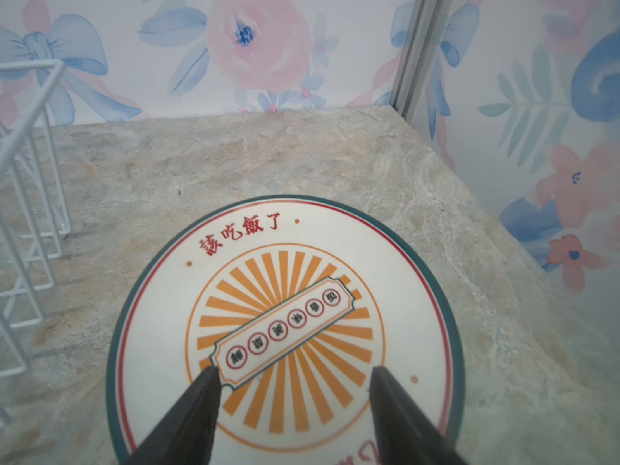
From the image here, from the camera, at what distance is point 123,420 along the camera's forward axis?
0.107 metres

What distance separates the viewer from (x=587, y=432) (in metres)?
0.156

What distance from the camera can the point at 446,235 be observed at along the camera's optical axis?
24.7cm

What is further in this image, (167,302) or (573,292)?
(573,292)

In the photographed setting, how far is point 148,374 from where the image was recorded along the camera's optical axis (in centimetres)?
12.2

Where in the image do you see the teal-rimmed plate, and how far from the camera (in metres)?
(264, 241), 0.188 metres

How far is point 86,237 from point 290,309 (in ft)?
0.642

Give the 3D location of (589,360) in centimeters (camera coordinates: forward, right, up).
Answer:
(18.3, 18.3, -7.9)

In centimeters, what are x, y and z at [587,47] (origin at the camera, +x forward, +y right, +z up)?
(23.3, 23.1, 14.4)

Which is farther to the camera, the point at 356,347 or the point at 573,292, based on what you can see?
the point at 573,292

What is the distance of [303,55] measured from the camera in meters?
0.384

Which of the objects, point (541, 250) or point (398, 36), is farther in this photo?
point (398, 36)

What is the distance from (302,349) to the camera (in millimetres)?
142

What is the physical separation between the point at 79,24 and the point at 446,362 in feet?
1.592

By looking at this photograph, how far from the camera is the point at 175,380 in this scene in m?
0.124

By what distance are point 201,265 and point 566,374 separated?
243 millimetres

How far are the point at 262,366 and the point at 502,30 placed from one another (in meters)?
0.395

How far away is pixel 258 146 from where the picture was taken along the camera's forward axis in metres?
0.325
